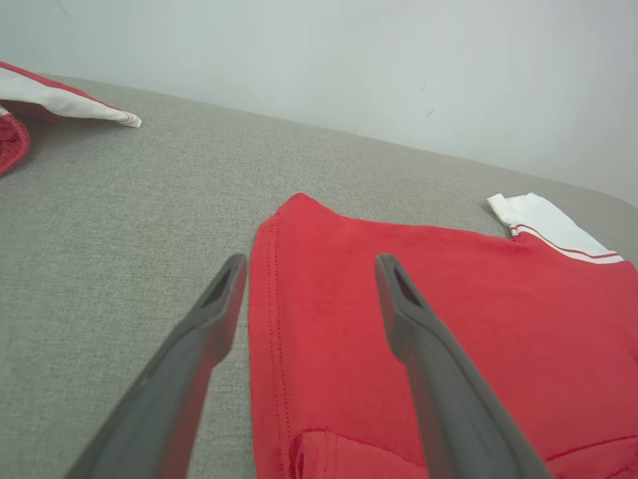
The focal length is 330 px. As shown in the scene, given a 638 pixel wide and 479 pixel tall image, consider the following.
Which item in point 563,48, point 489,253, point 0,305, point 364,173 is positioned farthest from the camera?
point 563,48

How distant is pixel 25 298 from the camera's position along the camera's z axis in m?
0.16

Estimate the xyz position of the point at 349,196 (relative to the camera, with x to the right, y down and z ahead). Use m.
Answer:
(0.026, -0.038, 0.285)

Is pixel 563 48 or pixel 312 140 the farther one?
pixel 563 48

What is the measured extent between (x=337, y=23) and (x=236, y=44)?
5.80 inches

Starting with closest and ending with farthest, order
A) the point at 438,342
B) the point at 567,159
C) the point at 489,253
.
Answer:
the point at 438,342 < the point at 489,253 < the point at 567,159

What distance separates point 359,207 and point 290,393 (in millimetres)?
162

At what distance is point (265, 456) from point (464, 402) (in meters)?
0.12

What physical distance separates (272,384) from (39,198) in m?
0.19

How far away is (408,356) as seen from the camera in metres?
0.08

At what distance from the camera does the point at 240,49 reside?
0.46 meters

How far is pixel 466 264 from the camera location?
27.0cm

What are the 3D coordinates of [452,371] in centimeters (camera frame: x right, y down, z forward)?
(2.6, 2.6, 6.4)

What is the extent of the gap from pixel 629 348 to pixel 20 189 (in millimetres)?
469

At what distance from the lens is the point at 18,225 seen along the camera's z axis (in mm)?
181

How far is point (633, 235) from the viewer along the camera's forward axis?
44.6 cm

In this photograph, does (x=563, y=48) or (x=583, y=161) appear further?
(x=583, y=161)

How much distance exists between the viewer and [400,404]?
0.597 ft

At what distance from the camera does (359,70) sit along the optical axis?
0.50 m

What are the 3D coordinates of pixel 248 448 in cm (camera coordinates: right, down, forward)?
(-3.2, 9.6, 15.0)

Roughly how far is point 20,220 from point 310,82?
0.43m

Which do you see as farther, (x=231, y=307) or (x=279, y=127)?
(x=279, y=127)

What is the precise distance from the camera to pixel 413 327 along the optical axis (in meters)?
0.07
